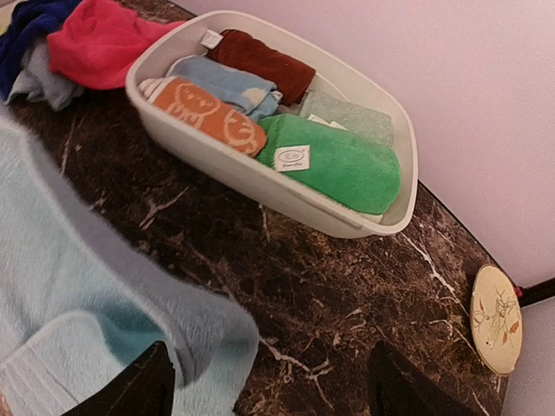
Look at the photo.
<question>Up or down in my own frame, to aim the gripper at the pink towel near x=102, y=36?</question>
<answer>Up.</answer>
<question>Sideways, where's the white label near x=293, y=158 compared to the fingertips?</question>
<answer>Right: 2.3 centimetres.</answer>
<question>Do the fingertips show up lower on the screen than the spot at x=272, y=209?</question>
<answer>Yes.</answer>
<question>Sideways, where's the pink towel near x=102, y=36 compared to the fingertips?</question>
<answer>Left: 20.9 centimetres.</answer>
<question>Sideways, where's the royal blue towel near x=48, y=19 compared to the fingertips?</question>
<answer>Left: 28.2 centimetres.</answer>
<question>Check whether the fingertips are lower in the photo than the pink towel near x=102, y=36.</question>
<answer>Yes.</answer>
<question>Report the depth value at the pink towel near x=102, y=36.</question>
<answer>28.7 centimetres.</answer>
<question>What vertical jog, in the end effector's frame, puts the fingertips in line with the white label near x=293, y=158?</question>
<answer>Up: 0.5 centimetres.</answer>
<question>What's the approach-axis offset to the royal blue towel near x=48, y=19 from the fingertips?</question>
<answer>26.7 centimetres.</answer>
